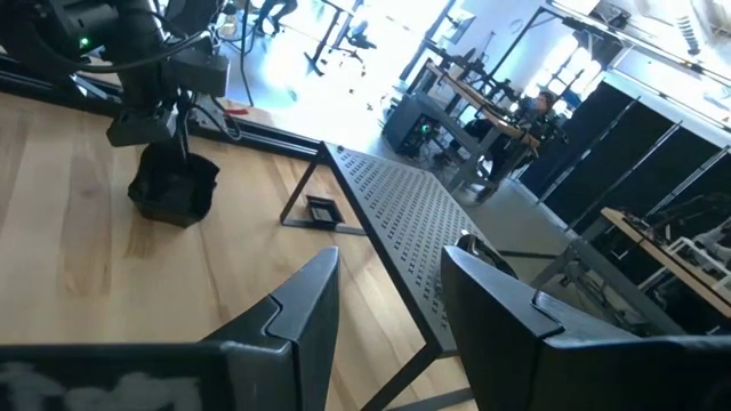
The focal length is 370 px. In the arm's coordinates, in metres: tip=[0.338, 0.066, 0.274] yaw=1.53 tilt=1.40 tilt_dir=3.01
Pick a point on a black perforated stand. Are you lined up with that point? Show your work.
Black perforated stand: pixel (415, 220)
Spot straight below the gripper: below the image
Error right in the image: about 0.135 m
Error up in the image: about 0.311 m
Image right, in the arm's axes = (cos(yaw), sin(yaw)) = (cos(1.53), sin(1.53)) = (0.041, 0.999)
Image up, in the arm's axes = (-sin(yaw), cos(yaw)) = (-0.999, 0.041)
Move = error right * image right + error up * image up = 0.135 * (0.041, 0.999) + 0.311 * (-0.999, 0.041) = (-0.305, 0.148) m
New position = tip + move = (0.338, 0.066) + (-0.305, 0.148) = (0.033, 0.214) m
Length of the move = sqrt((-0.305)^2 + 0.148^2) = 0.339 m
Lined up (within 0.02 m)? 0.339 >= 0.02, so no
